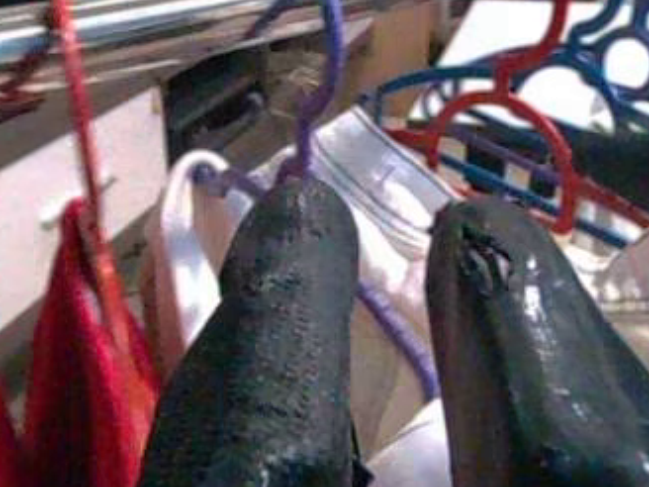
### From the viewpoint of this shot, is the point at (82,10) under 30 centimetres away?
yes

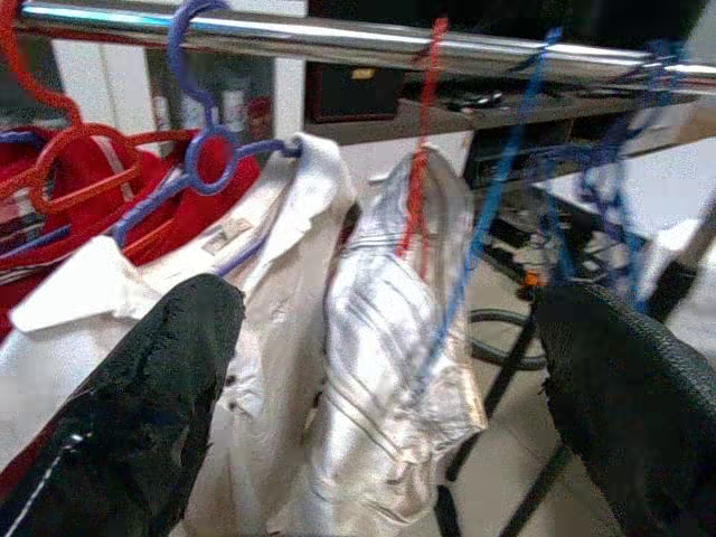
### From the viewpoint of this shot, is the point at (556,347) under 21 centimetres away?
yes

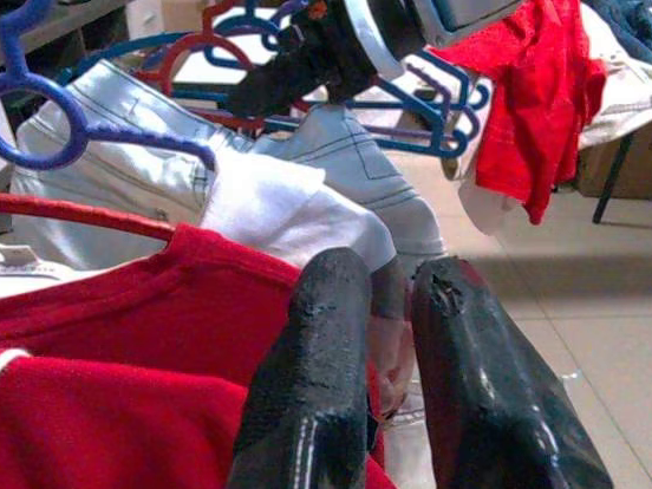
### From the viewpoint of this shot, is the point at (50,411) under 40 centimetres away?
yes

